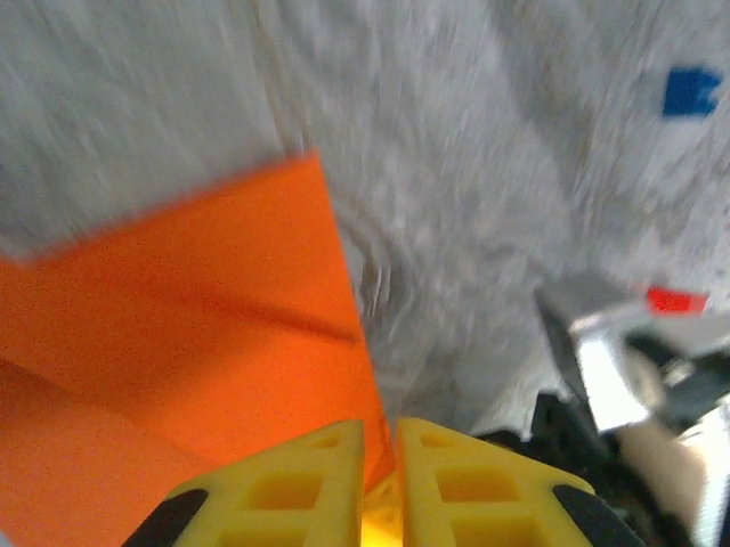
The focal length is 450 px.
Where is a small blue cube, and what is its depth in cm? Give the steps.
Pixel: (692, 84)
Opposite edges: (692, 67), (692, 115)
Size in pixels = 115 - 67 = 48 px
Physical size: about 3.0 cm
Distance = focal length * physical size / size in pixels = 450 * 3.0 / 48 = 28.1 cm
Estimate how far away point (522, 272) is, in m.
0.217
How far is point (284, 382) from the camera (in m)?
0.132
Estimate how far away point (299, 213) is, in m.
0.124
